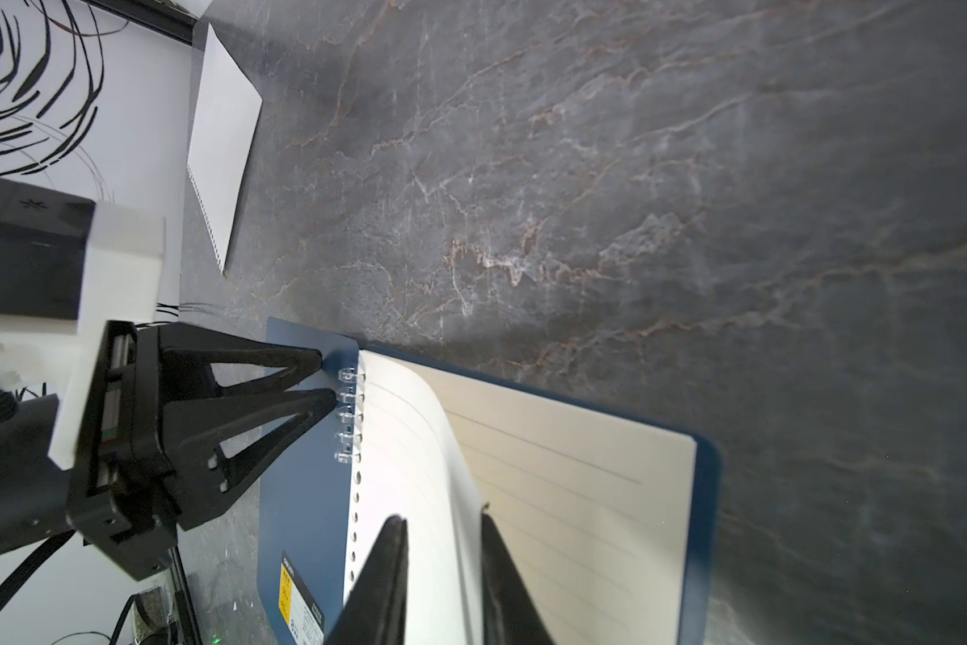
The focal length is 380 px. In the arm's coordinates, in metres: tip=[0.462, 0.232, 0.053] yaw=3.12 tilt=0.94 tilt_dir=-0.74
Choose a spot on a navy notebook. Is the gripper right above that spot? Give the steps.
Navy notebook: pixel (598, 486)
Spot straight below the gripper: (531, 492)
Error right in the picture ≈ 0.022 m
Error up in the picture ≈ 0.007 m
Picture right, in the arm's axes = (cos(yaw), sin(yaw)) = (cos(3.12), sin(3.12)) = (-1.000, 0.022)
Picture up, in the arm's axes = (-sin(yaw), cos(yaw)) = (-0.022, -1.000)
Move = error right × picture right + error up × picture up = 0.022 × (-1.000, 0.022) + 0.007 × (-0.022, -1.000) = (-0.022, -0.007) m
New position = tip + move = (0.462, 0.232) + (-0.022, -0.007) = (0.440, 0.225) m
Distance to move = √((-0.022)² + (-0.007)²) = 0.023 m
Lined up (within 0.02 m)? 0.023 ≥ 0.02, so no
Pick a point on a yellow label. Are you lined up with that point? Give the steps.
Yellow label: pixel (284, 578)
Spot straight below the gripper: (531, 492)
Error right in the picture ≈ -0.211 m
Error up in the picture ≈ -0.108 m
Picture right, in the arm's axes = (cos(yaw), sin(yaw)) = (cos(3.12), sin(3.12)) = (-1.000, 0.022)
Picture up, in the arm's axes = (-sin(yaw), cos(yaw)) = (-0.022, -1.000)
Move = error right × picture right + error up × picture up = -0.211 × (-1.000, 0.022) + (-0.108) × (-0.022, -1.000) = (0.213, 0.103) m
New position = tip + move = (0.462, 0.232) + (0.213, 0.103) = (0.675, 0.335) m
Distance to move = √(0.213² + 0.103²) = 0.237 m
Lined up (within 0.02 m)? 0.237 ≥ 0.02, so no
